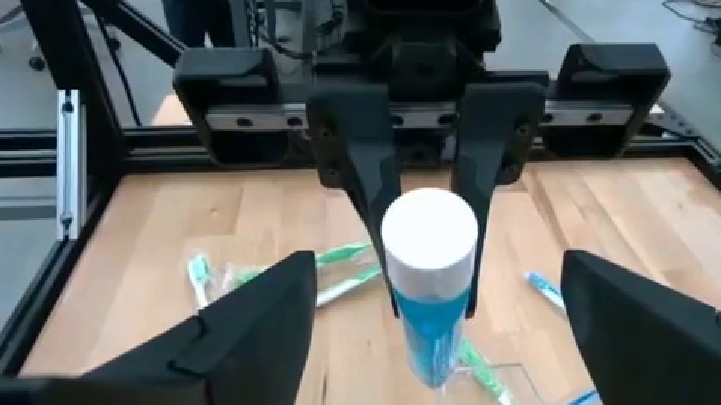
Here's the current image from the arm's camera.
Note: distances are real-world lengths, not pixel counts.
The estimated distance from point (59, 199) to point (469, 339) is 42 centimetres.
Point (469, 339) has a depth from the camera of 41 centimetres.
In terms of distance to the camera, between point (59, 199) and point (481, 188) the larger belongs to point (59, 199).
Out of point (516, 220) and point (693, 131), the one further from the camera is point (693, 131).
